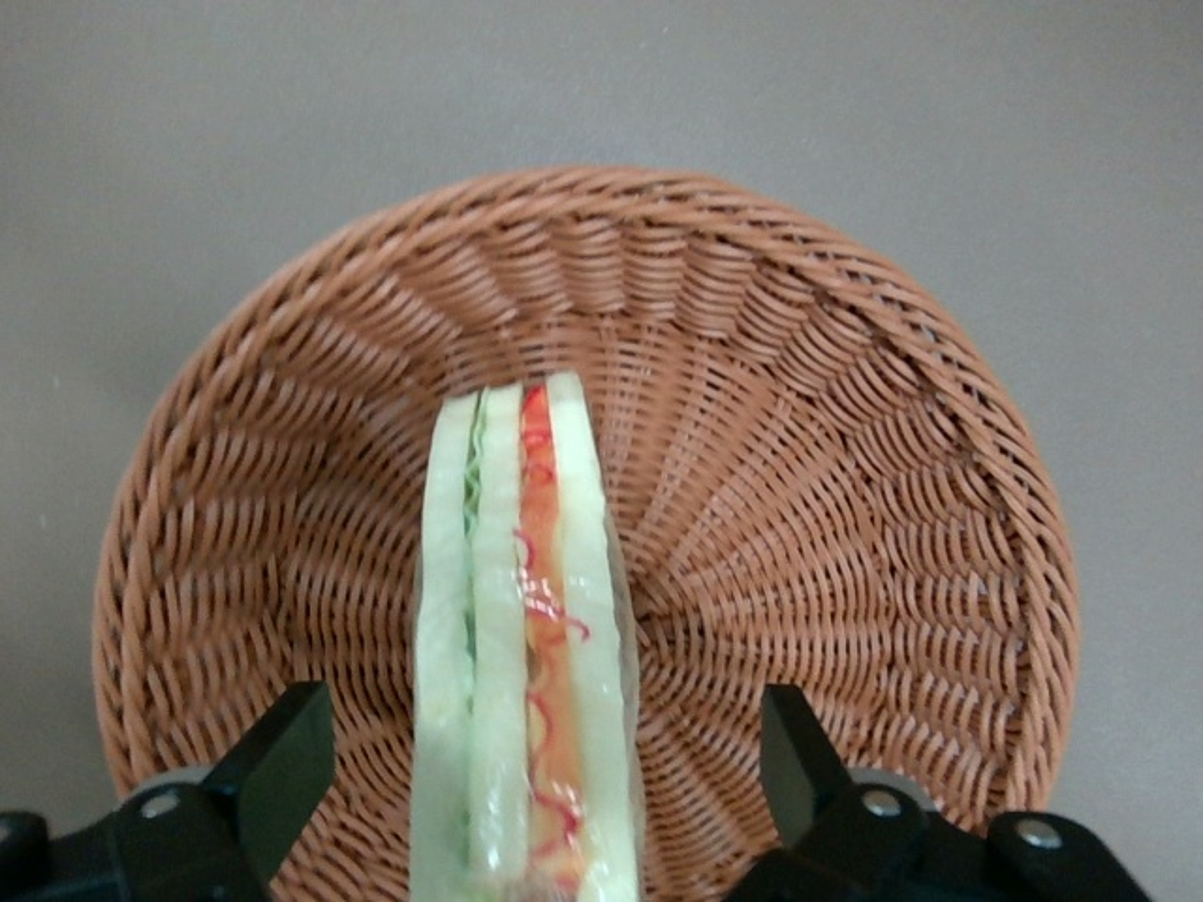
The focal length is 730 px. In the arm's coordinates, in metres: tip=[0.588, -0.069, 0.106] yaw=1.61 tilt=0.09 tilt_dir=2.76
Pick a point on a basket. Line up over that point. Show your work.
Basket: pixel (846, 510)
Going straight down, the gripper lands at: (552, 689)
Error right in the picture ≈ 0.100 m
Error up in the picture ≈ 0.027 m
Picture right, in the arm's axes = (cos(yaw), sin(yaw)) = (cos(1.61), sin(1.61)) = (-0.039, 0.999)
Picture up, in the arm's axes = (-sin(yaw), cos(yaw)) = (-0.999, -0.039)
Move = error right × picture right + error up × picture up = 0.100 × (-0.039, 0.999) + 0.027 × (-0.999, -0.039) = (-0.031, 0.099) m
Goal = tip + move = (0.588, -0.069) + (-0.031, 0.099) = (0.557, 0.030) m
Distance to move = √((-0.031)² + 0.099²) = 0.104 m
Lined up before moving (within 0.02 m)? 0.104 ≥ 0.02, so no
